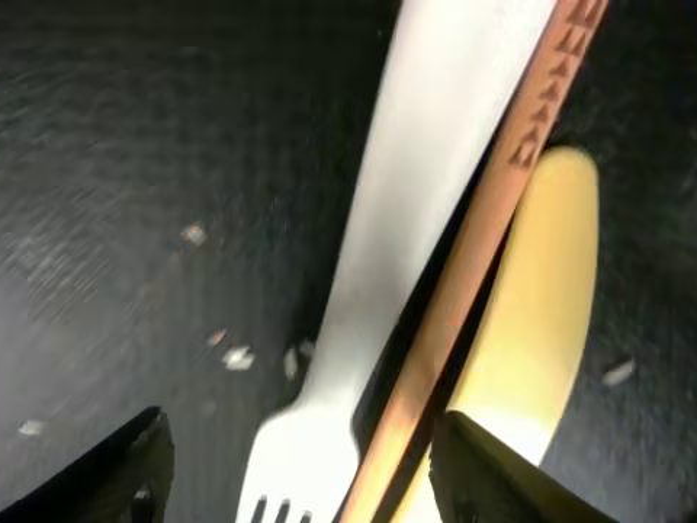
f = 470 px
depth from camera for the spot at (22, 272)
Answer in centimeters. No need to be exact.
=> Its depth is about 11 cm.
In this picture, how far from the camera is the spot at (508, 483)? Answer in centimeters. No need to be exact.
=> Roughly 7 cm.
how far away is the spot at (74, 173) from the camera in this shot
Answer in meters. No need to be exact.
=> The spot at (74, 173) sits about 0.10 m away.
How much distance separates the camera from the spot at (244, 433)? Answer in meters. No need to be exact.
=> Approximately 0.12 m.
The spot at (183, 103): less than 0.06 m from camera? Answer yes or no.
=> No
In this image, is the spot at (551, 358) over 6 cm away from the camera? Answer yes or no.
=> Yes
